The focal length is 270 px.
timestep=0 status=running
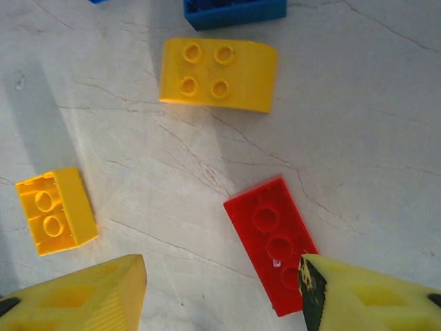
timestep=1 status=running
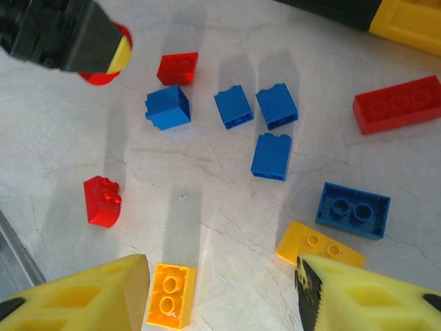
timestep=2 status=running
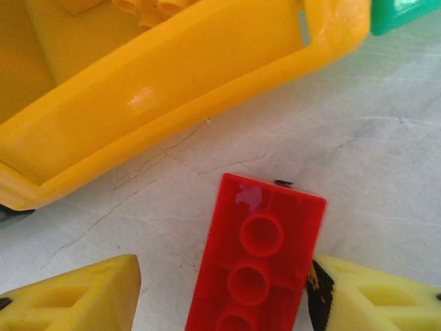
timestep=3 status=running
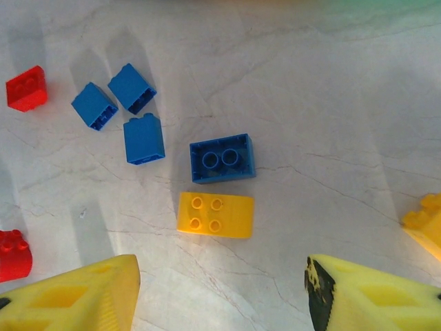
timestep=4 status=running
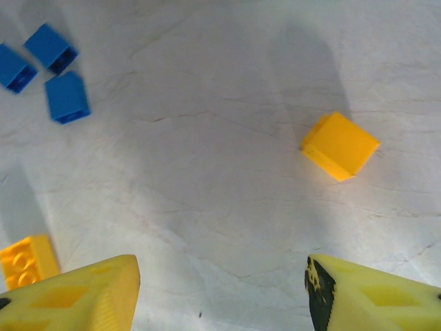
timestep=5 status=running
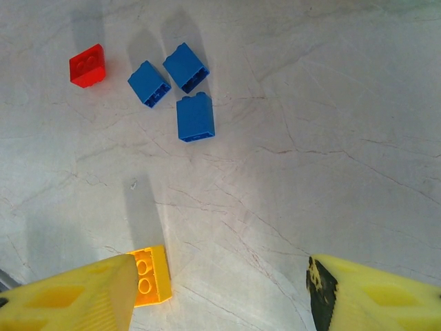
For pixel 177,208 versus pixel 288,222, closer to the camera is pixel 288,222.
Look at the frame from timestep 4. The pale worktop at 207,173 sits 23.1 cm from the camera.
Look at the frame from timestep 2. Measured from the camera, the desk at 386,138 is 9.4 cm away.
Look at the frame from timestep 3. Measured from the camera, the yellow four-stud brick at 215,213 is 20.7 cm away.
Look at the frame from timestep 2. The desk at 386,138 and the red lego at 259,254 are 6.0 cm apart.
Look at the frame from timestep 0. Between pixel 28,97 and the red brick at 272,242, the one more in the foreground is the red brick at 272,242.
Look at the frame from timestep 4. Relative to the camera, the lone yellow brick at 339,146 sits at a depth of 18.9 cm.
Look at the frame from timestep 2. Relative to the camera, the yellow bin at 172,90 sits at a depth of 7.1 cm.
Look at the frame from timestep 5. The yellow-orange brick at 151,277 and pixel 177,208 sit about 6.5 cm from each other.
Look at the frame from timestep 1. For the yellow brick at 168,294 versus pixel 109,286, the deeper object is the yellow brick at 168,294.
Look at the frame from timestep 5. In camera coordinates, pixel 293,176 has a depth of 22.3 cm.
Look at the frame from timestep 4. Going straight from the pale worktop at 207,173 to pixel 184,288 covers 9.6 cm.
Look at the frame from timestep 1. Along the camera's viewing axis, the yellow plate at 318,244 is 20.8 cm out.
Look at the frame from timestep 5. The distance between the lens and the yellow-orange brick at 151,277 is 23.9 cm.
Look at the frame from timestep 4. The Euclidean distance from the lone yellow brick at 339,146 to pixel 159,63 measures 17.4 cm.
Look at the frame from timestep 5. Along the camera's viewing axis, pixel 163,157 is 27.7 cm out.
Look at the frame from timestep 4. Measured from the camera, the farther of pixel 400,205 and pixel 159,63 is pixel 159,63.
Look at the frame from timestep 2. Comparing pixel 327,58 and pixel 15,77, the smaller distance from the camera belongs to pixel 327,58.
